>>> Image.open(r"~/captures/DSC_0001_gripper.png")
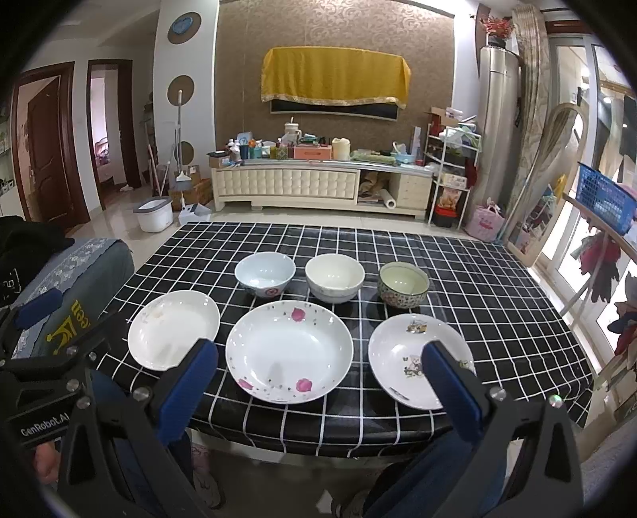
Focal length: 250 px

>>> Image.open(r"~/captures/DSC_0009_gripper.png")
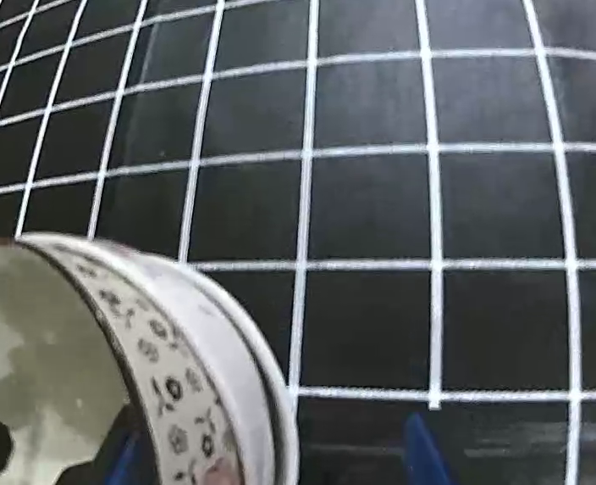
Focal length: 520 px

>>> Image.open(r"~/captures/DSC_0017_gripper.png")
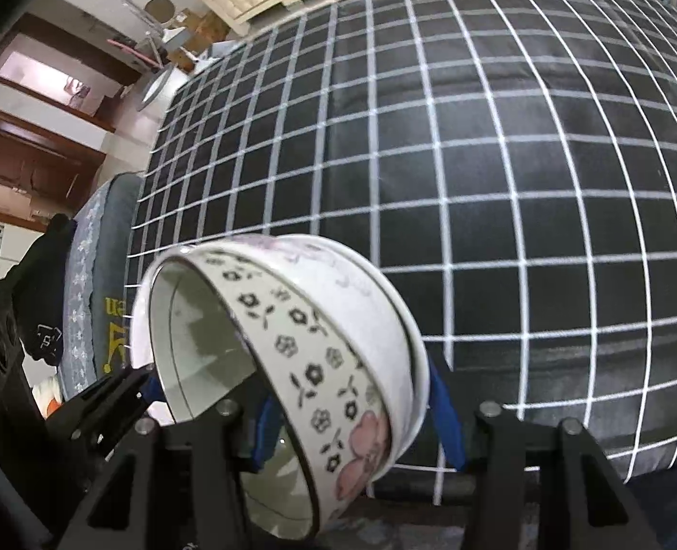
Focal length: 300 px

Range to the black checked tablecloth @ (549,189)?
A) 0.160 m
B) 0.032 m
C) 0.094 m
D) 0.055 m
A) 0.160 m
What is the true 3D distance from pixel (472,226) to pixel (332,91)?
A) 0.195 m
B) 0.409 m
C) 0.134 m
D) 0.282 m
A) 0.195 m
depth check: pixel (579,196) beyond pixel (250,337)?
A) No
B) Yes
B) Yes
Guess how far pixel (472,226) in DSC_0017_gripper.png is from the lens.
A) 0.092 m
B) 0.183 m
B) 0.183 m
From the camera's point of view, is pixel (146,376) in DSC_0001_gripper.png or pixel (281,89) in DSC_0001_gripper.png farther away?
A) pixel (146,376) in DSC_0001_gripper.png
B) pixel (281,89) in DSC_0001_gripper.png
B) pixel (281,89) in DSC_0001_gripper.png
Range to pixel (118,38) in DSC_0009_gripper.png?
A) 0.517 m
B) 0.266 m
B) 0.266 m
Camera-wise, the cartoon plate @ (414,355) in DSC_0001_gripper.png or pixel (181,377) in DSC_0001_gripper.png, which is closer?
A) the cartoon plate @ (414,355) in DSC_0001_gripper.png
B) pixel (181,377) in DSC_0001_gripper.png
B) pixel (181,377) in DSC_0001_gripper.png
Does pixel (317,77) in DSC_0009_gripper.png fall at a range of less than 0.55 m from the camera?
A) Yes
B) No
A) Yes
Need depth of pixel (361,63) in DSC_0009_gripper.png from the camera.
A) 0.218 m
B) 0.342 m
A) 0.218 m
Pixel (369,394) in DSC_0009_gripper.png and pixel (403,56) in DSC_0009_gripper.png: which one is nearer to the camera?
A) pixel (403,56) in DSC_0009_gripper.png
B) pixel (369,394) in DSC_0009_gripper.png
B) pixel (369,394) in DSC_0009_gripper.png
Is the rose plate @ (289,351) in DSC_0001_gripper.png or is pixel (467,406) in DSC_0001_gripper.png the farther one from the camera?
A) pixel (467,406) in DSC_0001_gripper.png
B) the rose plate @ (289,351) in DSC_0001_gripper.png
B) the rose plate @ (289,351) in DSC_0001_gripper.png
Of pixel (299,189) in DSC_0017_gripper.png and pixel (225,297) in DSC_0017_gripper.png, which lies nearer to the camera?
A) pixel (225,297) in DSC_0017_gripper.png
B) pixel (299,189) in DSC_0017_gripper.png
A) pixel (225,297) in DSC_0017_gripper.png
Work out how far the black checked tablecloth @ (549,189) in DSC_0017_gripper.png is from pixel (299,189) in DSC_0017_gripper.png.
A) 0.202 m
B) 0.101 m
A) 0.202 m
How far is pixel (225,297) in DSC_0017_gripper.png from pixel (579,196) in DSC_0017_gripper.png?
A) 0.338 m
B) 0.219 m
B) 0.219 m
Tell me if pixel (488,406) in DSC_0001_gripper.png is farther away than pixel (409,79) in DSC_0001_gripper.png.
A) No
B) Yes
A) No
